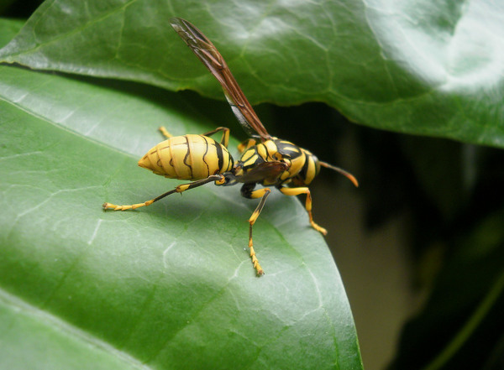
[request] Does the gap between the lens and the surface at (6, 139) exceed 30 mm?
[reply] yes
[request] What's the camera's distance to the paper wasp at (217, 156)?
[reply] 74 mm
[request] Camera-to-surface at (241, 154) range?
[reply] 81 mm
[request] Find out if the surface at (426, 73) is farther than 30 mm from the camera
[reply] yes
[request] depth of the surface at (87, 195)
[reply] 63 mm
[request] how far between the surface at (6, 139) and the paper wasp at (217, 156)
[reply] 21 mm
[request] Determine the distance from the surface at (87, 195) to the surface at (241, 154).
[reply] 23 mm
